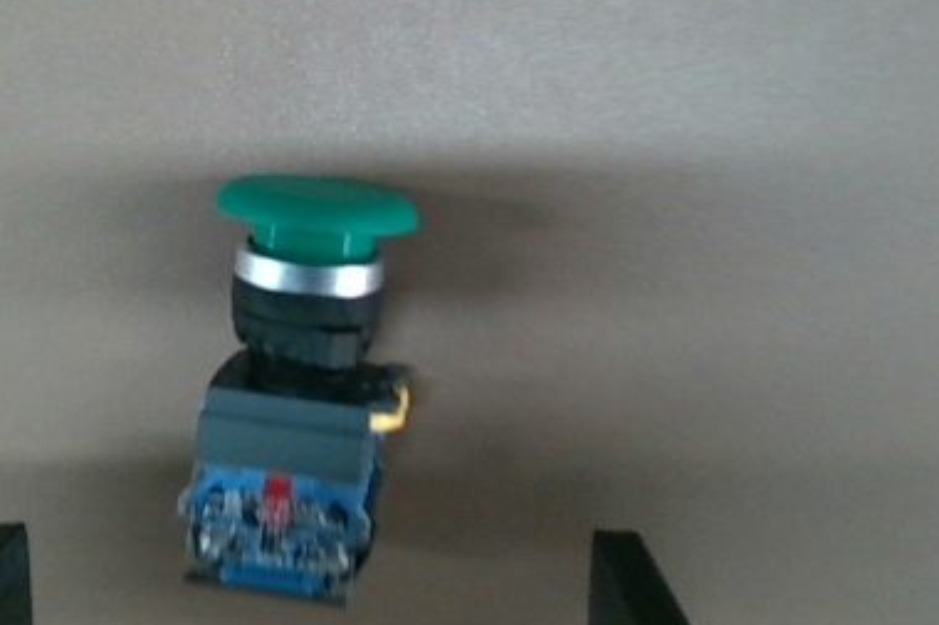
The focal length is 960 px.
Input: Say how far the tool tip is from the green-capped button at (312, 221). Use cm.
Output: approx 5.7 centimetres
